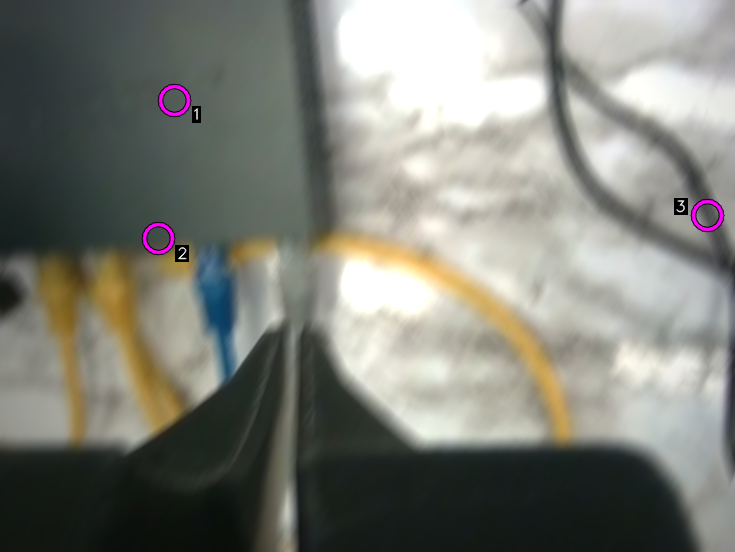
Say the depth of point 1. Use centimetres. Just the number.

19

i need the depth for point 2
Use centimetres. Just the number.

21

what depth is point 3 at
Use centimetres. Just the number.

19

